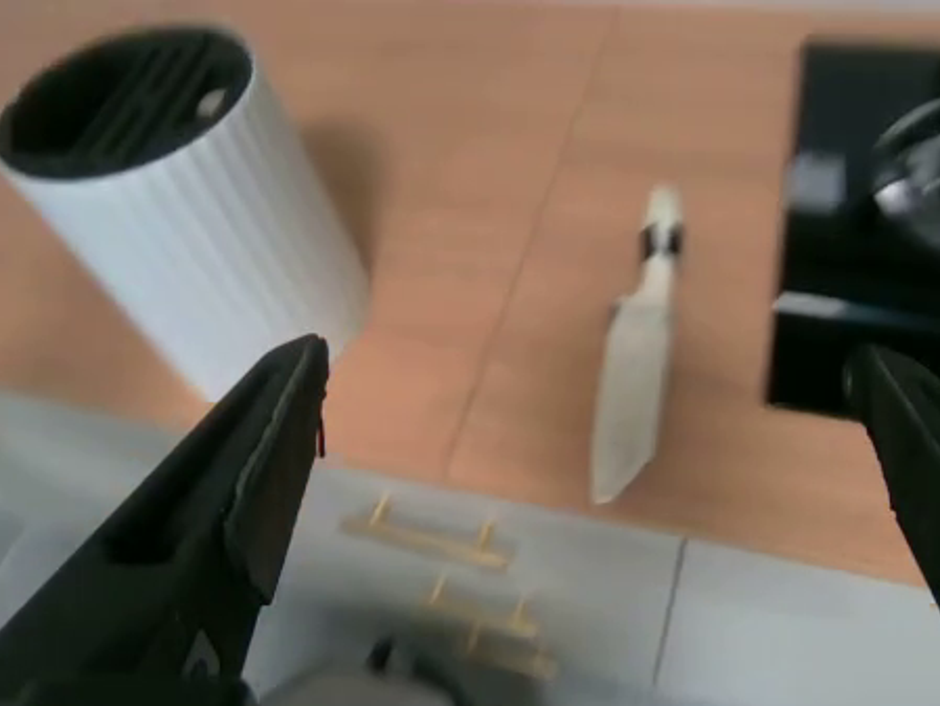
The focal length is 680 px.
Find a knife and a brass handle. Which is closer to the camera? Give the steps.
Knife: pixel (631, 399), depth ≈ 43.7 cm
Brass handle: pixel (476, 554), depth ≈ 58.6 cm
Comparison: 43.7 < 58.6
Answer: knife
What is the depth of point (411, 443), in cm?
45.4
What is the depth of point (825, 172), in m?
0.537
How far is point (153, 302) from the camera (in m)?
0.394
